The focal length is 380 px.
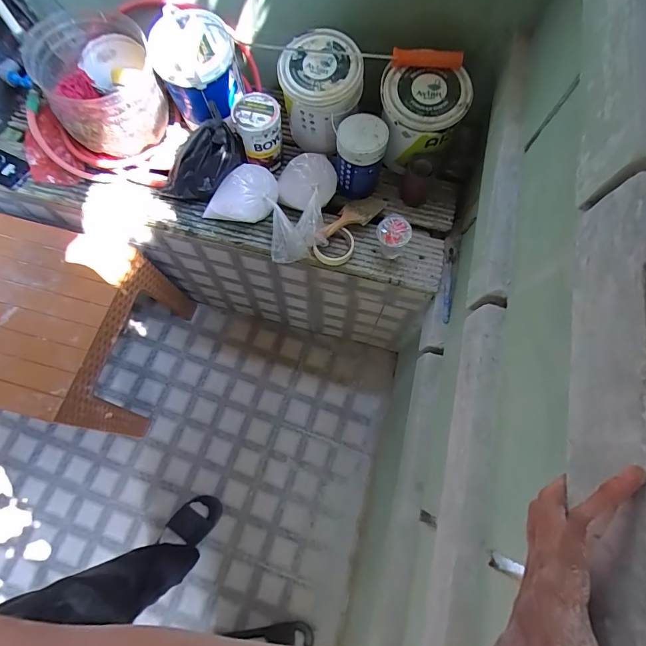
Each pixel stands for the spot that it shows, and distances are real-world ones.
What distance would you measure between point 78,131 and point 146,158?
0.476 ft

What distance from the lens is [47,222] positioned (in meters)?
0.96

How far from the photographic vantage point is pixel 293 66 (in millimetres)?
770

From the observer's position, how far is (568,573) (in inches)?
9.24

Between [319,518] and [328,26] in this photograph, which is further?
[319,518]

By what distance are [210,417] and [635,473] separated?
121.1cm

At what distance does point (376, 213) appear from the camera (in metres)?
0.88

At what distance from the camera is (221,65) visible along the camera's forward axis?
2.470 feet

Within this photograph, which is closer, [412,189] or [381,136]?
[381,136]

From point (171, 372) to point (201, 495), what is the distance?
40.9 cm

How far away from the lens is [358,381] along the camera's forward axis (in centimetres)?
134.8

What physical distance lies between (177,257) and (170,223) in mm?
169

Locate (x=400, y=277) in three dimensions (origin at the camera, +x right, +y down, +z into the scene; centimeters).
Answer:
(17.6, -10.5, 86.2)

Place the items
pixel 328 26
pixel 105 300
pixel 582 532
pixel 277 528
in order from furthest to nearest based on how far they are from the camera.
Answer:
1. pixel 277 528
2. pixel 105 300
3. pixel 328 26
4. pixel 582 532

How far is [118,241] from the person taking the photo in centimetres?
94.4

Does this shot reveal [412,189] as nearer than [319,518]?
Yes

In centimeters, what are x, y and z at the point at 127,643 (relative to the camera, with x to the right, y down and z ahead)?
(-10.8, 17.6, 21.4)

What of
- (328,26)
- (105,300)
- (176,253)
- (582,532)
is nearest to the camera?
(582,532)

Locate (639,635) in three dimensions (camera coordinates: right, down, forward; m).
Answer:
(0.171, 0.169, 0.212)

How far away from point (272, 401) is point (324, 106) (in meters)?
0.90

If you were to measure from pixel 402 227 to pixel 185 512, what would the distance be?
1023 millimetres

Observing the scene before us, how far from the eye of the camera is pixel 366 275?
2.868 ft

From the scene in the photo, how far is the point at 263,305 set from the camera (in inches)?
48.69
